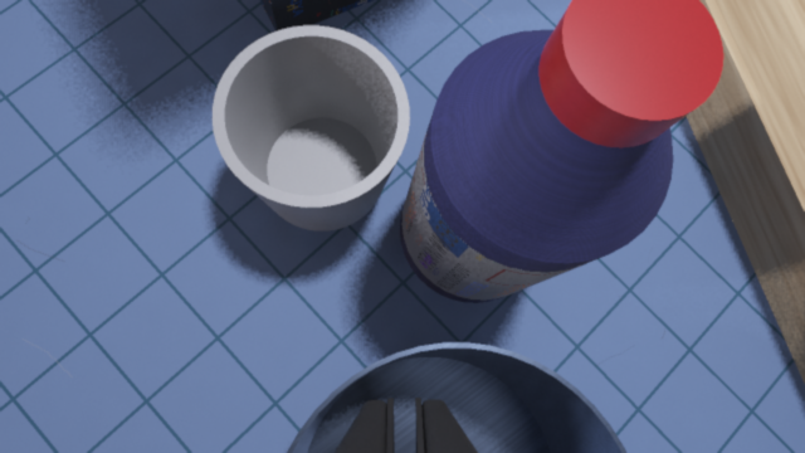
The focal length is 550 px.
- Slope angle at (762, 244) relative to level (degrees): 90°
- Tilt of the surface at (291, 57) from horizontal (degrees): 85°
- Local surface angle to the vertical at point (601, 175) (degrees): 33°
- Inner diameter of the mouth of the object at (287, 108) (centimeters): 6 cm
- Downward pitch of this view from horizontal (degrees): 76°
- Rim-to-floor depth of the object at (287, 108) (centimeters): 6 cm
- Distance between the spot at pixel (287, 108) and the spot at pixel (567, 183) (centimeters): 15 cm
